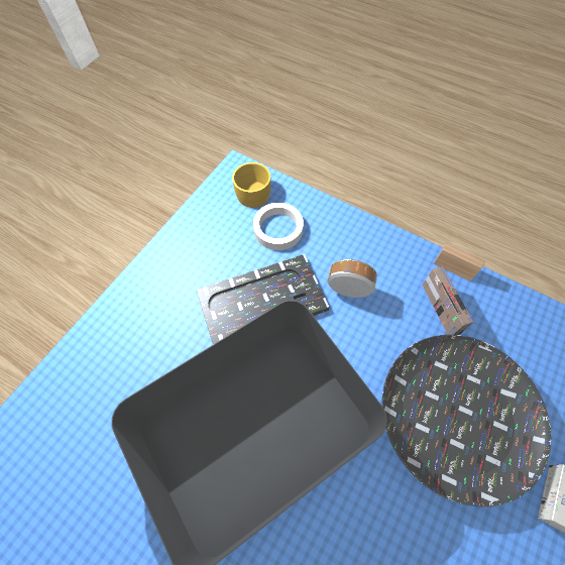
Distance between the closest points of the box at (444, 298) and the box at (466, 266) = 4.0 centimeters
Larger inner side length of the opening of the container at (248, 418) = 31.4 centimeters
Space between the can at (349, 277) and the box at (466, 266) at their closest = 13.5 centimeters
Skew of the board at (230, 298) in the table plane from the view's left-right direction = 21 degrees
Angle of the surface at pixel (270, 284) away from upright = 90 degrees
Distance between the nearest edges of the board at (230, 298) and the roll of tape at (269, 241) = 3.1 centimeters
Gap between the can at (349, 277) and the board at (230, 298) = 1.7 centimeters
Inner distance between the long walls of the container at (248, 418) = 23.0 centimeters
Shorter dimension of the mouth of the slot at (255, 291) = 4.6 centimeters
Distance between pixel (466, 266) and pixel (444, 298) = 9.2 centimeters
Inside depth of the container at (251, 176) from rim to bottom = 5.2 centimeters
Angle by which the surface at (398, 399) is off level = 23 degrees
